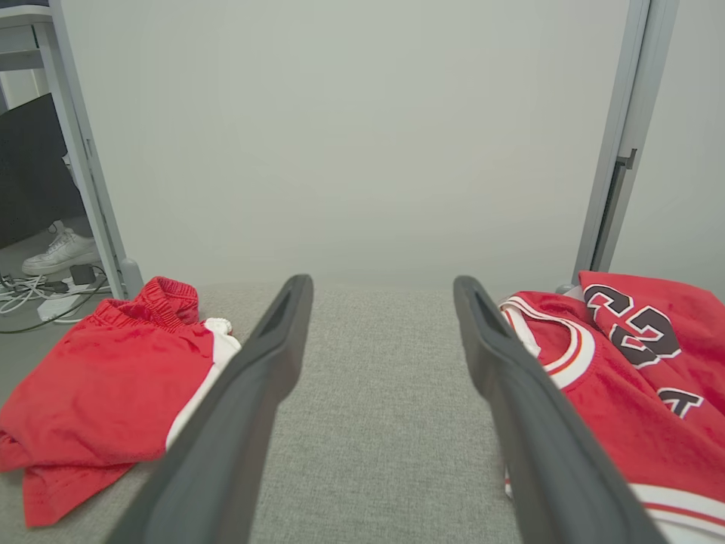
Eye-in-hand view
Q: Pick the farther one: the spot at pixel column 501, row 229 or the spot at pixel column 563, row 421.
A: The spot at pixel column 501, row 229.
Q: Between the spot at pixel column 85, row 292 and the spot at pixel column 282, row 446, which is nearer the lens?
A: The spot at pixel column 282, row 446.
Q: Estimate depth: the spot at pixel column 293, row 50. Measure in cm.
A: Approximately 63.2 centimetres.
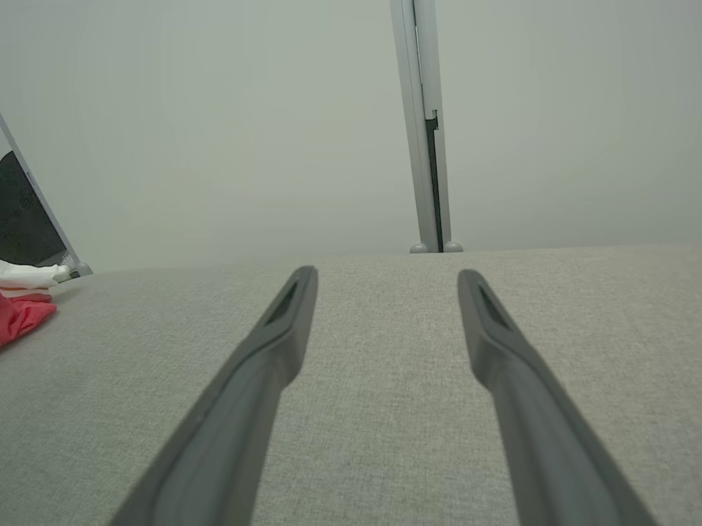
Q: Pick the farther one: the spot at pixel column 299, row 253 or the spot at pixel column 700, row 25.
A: The spot at pixel column 299, row 253.
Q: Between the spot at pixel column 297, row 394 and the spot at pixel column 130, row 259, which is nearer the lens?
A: The spot at pixel column 297, row 394.
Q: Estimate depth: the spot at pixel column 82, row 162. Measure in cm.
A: Approximately 91.3 centimetres.
